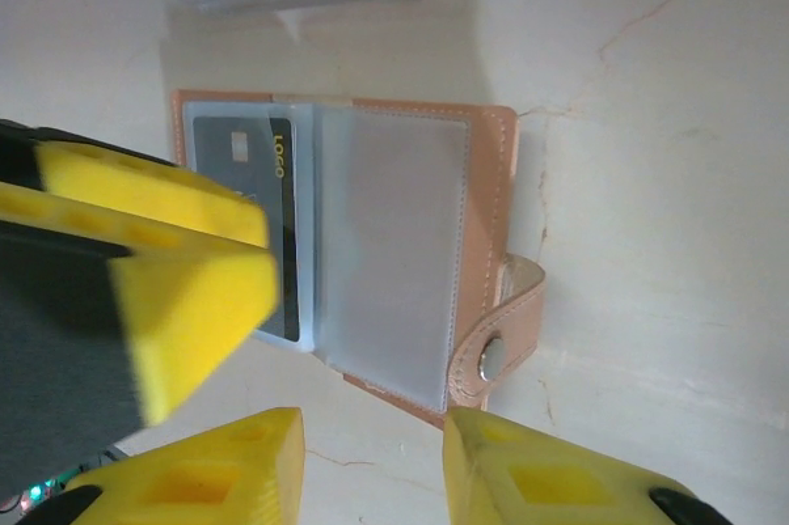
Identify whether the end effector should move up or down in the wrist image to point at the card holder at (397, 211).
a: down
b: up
b
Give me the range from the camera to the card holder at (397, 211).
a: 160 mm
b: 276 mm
a
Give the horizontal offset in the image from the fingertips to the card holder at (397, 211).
Right: 7 mm.
